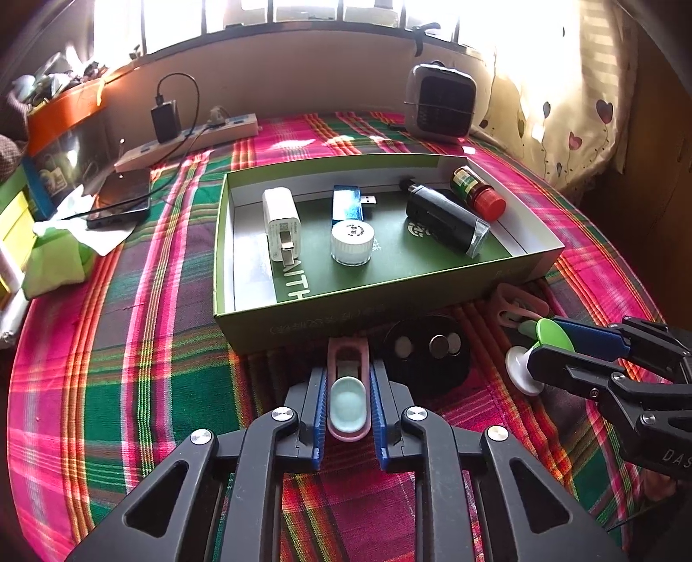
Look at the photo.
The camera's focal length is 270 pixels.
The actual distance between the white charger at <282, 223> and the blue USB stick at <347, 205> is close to 6.0 cm.
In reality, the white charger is 2.1 cm wide.
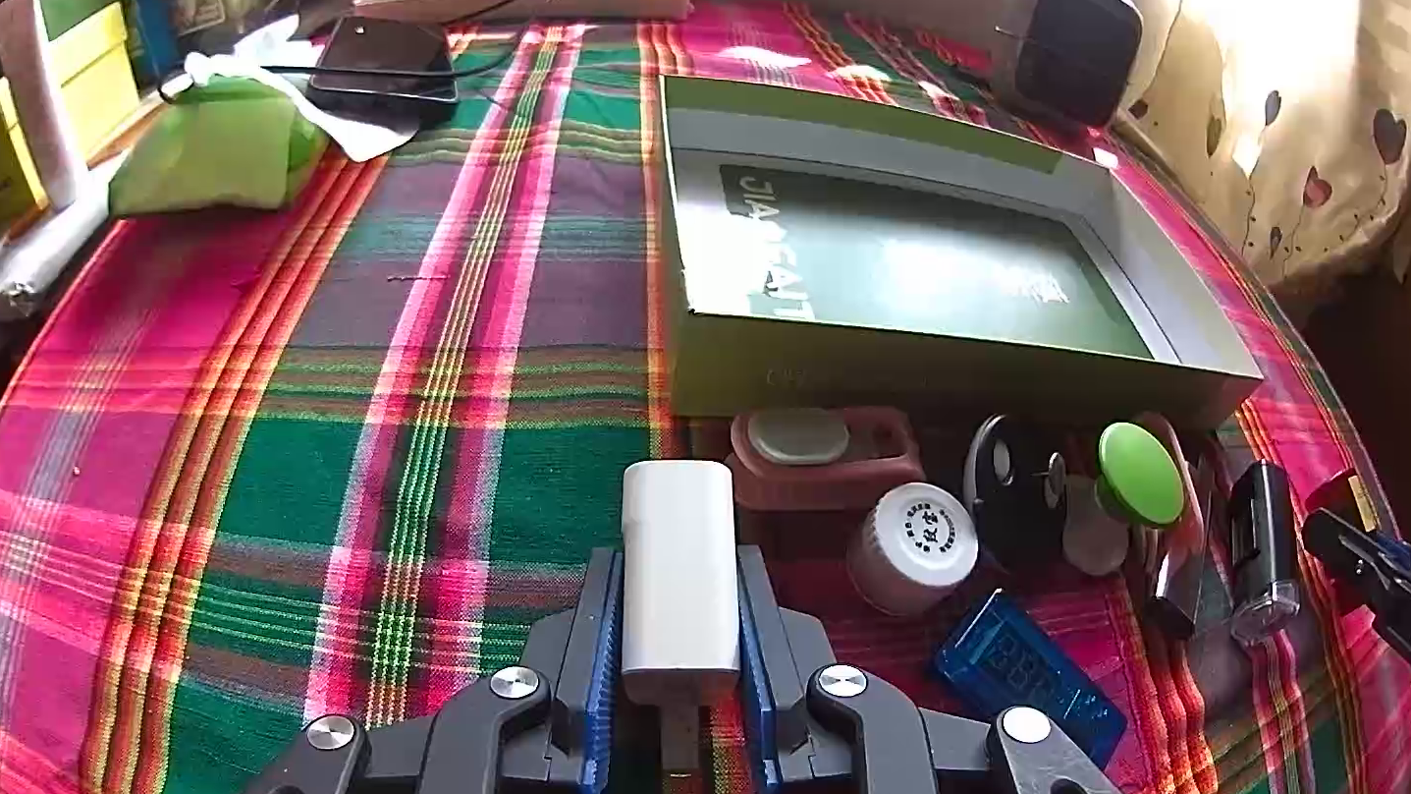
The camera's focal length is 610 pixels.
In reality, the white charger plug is 1.9 cm wide.
